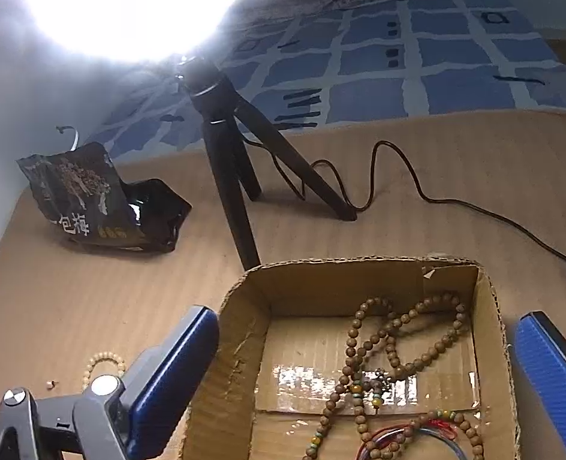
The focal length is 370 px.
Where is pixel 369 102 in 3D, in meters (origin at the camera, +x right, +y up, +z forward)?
(0.118, 0.181, 0.491)

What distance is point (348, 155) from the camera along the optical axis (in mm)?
405

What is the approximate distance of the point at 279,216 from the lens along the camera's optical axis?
0.379 metres

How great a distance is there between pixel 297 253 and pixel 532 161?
10.16 inches

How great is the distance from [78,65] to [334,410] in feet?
2.966

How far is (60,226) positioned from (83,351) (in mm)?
186

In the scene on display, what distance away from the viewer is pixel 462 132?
1.219 ft

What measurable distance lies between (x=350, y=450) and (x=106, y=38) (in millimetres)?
320

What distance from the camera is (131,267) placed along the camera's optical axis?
40.2cm

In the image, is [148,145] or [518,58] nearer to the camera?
[518,58]

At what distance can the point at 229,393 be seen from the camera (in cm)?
23.3

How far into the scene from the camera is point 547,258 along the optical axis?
242mm

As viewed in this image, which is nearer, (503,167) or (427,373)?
(427,373)

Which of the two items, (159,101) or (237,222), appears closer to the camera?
(237,222)

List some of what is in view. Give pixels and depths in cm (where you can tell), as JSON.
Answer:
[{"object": "tiny earring", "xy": [51, 384]}, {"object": "black tripod", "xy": [234, 169], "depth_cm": 27.6}, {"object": "checked blanket", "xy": [421, 56], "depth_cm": 55.2}, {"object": "cream bead bracelet", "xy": [105, 361]}, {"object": "black snack bag", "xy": [96, 206], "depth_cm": 37.8}, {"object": "open cardboard box", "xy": [246, 313], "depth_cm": 26.2}]

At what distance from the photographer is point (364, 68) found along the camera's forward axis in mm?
573

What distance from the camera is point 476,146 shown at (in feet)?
1.151

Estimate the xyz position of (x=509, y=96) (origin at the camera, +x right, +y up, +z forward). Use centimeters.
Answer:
(29.7, 17.9, 40.4)
